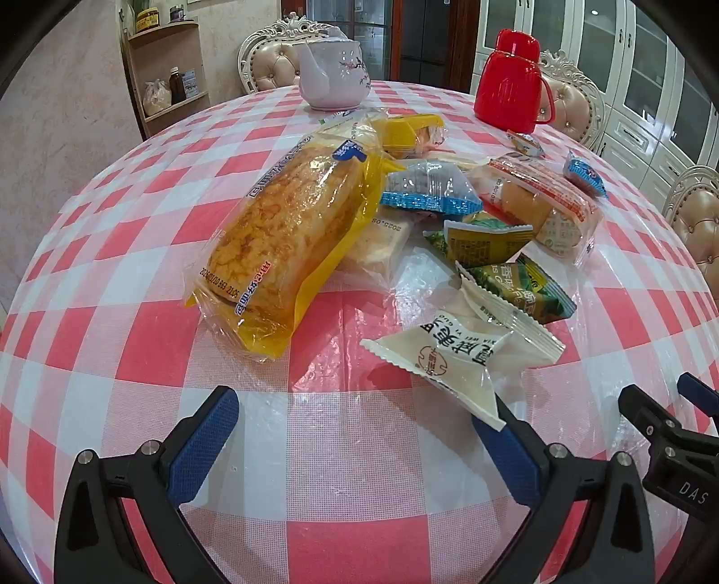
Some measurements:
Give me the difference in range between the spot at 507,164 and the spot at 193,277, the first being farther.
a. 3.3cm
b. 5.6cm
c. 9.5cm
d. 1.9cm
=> b
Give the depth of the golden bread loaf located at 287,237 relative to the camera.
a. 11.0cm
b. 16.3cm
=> a
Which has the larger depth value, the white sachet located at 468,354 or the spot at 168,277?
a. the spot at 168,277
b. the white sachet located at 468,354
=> a
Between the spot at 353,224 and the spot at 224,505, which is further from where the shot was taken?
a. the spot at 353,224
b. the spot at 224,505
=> a
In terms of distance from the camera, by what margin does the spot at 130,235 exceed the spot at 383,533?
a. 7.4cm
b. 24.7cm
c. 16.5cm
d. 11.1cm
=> d
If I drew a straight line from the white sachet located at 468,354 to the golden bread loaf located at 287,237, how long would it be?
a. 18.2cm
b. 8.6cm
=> b
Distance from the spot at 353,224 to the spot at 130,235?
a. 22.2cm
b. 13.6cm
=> a
